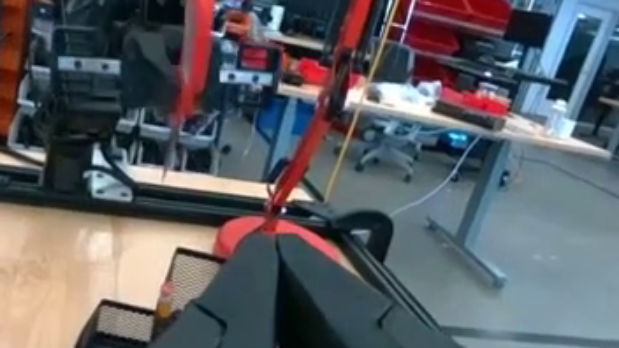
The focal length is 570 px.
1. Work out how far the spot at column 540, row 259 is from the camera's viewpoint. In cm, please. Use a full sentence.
The distance from the camera to the spot at column 540, row 259 is 342 centimeters.
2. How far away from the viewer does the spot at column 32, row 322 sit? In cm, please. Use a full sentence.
In this image, the depth of the spot at column 32, row 322 is roughly 45 centimeters.
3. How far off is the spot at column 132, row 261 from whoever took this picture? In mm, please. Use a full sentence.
The spot at column 132, row 261 is at a depth of 592 millimeters.
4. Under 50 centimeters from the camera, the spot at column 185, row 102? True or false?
true
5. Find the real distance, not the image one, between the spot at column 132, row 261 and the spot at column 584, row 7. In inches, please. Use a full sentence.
Measured point to point, the spot at column 132, row 261 and the spot at column 584, row 7 are 233 inches apart.
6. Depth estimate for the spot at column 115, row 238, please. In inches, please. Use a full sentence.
The estimated depth of the spot at column 115, row 238 from the camera is 25 inches.
